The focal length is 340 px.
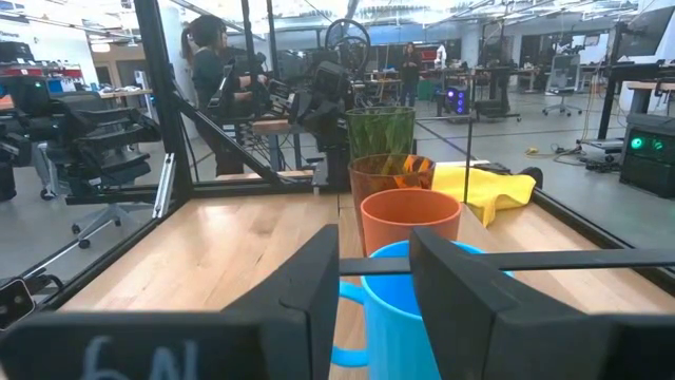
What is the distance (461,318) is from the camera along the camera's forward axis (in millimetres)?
70

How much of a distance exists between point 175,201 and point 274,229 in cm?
31.8

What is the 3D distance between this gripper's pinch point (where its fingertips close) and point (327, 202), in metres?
0.606

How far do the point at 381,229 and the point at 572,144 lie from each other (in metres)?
4.727

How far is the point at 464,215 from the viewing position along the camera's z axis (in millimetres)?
495

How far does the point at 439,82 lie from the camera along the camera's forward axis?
4786 millimetres

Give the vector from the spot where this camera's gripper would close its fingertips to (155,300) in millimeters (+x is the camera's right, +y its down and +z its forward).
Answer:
(-228, 114, 300)

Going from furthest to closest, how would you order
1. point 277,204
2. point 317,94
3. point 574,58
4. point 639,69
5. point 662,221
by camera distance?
point 574,58 → point 639,69 → point 662,221 → point 277,204 → point 317,94

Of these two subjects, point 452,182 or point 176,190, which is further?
point 176,190

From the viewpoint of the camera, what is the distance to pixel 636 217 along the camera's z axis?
7.593 feet

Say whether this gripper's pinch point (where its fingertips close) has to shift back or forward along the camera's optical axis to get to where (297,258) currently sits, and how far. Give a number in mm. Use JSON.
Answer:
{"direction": "back", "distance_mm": 27}

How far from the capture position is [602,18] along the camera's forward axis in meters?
4.173

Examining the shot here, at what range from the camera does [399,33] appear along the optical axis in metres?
4.619

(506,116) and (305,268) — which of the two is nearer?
(305,268)

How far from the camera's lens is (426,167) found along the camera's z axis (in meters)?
0.373

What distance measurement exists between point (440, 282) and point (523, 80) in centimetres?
566.0

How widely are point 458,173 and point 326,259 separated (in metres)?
0.678

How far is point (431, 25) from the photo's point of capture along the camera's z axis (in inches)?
181.96

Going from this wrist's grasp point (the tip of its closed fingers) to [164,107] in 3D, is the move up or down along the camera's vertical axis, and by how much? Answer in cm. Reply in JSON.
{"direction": "up", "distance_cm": 19.8}

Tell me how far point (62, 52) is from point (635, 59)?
6.149 m

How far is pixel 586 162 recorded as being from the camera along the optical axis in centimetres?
345.9

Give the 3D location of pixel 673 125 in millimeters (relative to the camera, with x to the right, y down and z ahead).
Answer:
(2608, -501, 2621)

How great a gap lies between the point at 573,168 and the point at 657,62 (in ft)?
3.768

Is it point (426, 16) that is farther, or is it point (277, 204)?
point (426, 16)

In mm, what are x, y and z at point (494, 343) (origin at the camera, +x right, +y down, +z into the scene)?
(27, 27, 59)

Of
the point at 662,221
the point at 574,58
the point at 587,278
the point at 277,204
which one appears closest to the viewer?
the point at 587,278

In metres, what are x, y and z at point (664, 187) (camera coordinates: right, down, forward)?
(2.546, -0.019, 2.621)
